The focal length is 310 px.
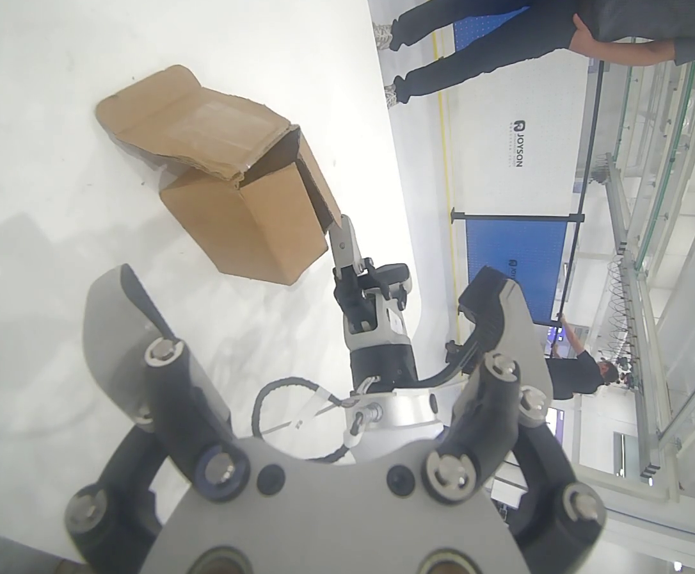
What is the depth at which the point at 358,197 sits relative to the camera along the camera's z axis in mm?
434

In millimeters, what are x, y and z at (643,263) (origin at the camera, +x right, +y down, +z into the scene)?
(5161, -391, 5163)

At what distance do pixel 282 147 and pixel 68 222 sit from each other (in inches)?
5.23

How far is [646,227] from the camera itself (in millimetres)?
4826

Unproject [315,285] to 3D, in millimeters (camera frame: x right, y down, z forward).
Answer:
(-40, -2, 377)

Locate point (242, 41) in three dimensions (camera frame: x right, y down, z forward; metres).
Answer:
(-0.087, -0.204, 0.235)

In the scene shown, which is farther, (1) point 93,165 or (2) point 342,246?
(2) point 342,246

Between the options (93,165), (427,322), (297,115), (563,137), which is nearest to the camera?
(93,165)

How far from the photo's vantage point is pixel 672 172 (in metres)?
4.12

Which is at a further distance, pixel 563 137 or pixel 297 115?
pixel 563 137

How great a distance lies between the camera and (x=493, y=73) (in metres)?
2.34

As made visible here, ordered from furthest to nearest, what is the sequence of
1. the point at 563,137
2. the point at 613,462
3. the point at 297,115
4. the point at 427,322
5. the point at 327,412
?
the point at 613,462 > the point at 427,322 > the point at 563,137 > the point at 327,412 > the point at 297,115

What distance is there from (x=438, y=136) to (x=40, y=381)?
118.56 inches

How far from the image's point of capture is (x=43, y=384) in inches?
6.55

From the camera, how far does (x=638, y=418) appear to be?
5.20m

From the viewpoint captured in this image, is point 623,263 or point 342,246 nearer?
point 342,246

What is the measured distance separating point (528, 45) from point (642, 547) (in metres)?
7.01

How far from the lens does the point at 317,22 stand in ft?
1.00

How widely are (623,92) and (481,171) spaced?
123.07 inches

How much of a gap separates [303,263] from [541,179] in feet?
10.51

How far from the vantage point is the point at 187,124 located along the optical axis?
0.18m

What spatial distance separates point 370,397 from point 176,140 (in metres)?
0.21

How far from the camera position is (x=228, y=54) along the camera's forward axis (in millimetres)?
226
